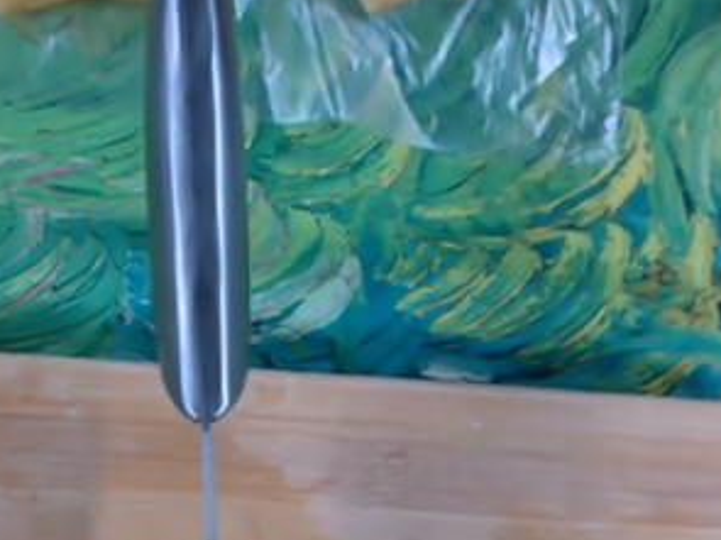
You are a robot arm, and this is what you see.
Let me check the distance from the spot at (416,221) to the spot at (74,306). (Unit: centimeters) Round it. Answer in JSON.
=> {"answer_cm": 11}
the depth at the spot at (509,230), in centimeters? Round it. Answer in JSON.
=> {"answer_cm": 38}
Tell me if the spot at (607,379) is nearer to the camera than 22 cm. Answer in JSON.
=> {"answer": false}
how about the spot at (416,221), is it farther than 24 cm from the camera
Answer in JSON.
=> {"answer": true}
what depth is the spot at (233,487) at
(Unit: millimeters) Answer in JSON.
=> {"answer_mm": 338}
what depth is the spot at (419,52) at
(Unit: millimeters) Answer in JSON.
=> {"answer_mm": 385}
